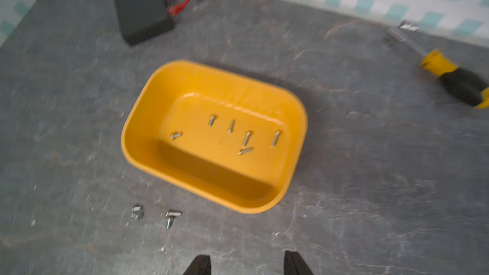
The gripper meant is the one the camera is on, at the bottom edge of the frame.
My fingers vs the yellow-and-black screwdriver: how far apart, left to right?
right: 12.7 inches
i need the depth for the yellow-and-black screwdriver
11.1 inches
